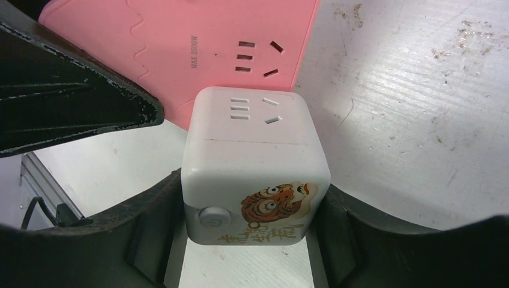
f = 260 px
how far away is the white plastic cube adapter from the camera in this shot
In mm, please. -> 93 millimeters.
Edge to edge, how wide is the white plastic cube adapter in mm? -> 54 millimeters.
